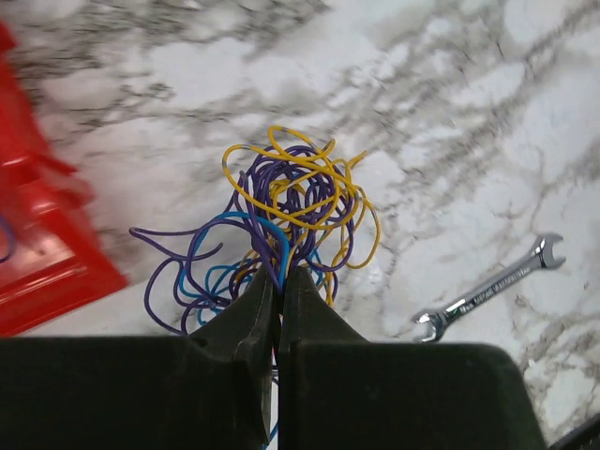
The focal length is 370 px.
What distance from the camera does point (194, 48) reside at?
0.224 m

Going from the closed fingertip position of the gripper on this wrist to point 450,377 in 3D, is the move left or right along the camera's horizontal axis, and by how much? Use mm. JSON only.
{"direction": "right", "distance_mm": 19}

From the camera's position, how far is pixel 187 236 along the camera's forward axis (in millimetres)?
223

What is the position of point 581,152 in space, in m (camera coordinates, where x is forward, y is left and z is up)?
(0.305, -0.234, 0.065)

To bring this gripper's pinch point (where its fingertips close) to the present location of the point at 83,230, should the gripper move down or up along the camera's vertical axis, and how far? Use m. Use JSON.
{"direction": "up", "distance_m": 0.018}

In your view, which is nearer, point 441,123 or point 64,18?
point 64,18

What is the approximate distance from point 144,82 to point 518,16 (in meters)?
0.286

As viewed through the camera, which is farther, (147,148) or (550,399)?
(550,399)

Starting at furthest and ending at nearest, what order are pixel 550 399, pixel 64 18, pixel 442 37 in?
1. pixel 550 399
2. pixel 442 37
3. pixel 64 18

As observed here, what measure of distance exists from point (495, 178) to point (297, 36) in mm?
181

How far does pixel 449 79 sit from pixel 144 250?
0.244 m

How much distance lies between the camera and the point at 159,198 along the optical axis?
0.219 metres

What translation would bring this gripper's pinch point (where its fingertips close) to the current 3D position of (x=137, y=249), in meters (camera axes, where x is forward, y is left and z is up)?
(0.067, 0.091, 0.007)

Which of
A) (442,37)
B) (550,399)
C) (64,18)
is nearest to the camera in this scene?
(64,18)

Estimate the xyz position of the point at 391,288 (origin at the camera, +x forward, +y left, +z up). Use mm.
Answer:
(259, -63, -42)

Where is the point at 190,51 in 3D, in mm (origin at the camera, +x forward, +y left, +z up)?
(223, 68, 109)

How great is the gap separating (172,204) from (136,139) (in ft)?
0.143

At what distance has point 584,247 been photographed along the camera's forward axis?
0.306m

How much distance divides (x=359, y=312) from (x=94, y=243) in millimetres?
169

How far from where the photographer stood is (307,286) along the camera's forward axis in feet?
0.374

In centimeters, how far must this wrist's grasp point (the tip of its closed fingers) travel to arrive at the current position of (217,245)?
9.2

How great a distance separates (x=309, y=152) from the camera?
177 mm

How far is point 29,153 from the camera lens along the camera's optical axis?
0.439 feet

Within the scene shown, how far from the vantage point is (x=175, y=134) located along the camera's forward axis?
0.725 feet

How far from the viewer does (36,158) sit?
136mm

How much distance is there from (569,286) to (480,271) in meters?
0.091

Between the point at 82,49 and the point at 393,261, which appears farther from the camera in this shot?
the point at 393,261
